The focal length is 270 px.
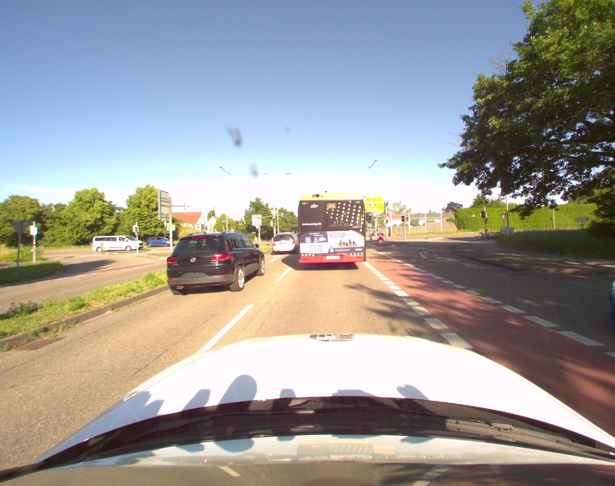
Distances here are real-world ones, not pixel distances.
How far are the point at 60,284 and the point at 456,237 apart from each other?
3725 centimetres

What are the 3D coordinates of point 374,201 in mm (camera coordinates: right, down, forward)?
(7653, -4656, 29984)

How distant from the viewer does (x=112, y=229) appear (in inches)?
2383

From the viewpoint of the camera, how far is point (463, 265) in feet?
36.9

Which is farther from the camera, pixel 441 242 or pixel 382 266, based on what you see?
pixel 441 242

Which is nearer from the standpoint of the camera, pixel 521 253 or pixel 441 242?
pixel 521 253

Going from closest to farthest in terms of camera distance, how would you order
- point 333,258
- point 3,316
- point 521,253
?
point 3,316
point 333,258
point 521,253

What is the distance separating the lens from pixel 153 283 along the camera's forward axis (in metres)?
8.56

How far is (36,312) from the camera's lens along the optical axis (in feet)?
19.8

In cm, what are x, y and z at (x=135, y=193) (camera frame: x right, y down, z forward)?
(-3531, -1020, 5946)

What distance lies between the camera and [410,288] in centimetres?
716

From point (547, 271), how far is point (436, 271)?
355 centimetres

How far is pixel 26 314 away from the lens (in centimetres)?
571

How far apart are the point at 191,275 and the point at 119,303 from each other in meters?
1.63

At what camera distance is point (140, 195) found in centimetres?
5942

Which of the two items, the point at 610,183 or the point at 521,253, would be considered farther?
the point at 610,183

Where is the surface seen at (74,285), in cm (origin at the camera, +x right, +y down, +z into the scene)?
(-867, 155, 1114)

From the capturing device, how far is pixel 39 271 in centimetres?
1632

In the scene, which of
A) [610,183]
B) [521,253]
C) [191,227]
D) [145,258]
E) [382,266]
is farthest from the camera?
[191,227]

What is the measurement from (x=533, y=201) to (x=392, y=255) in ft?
28.5

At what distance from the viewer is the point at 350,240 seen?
10.1m

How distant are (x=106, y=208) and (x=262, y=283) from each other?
65086 millimetres

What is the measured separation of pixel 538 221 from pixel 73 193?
10199 cm
